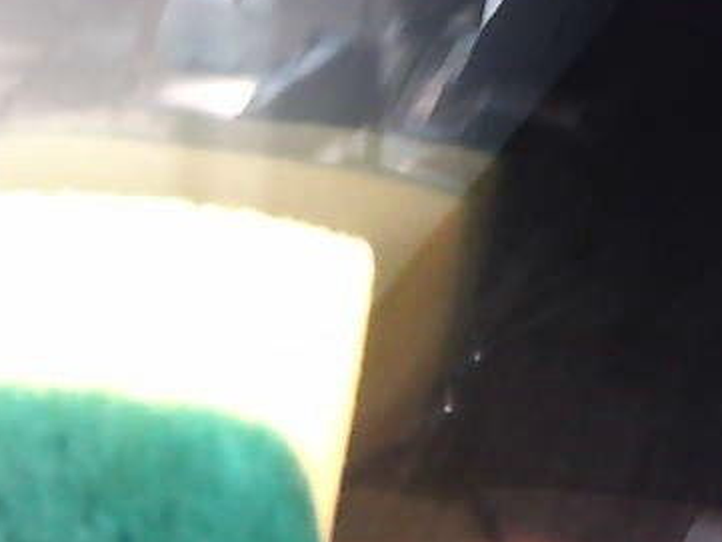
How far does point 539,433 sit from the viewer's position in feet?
2.68

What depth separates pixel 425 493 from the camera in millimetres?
762

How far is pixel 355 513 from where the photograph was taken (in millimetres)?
734

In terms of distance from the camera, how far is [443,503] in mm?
757

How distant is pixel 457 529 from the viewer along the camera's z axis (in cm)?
73.6
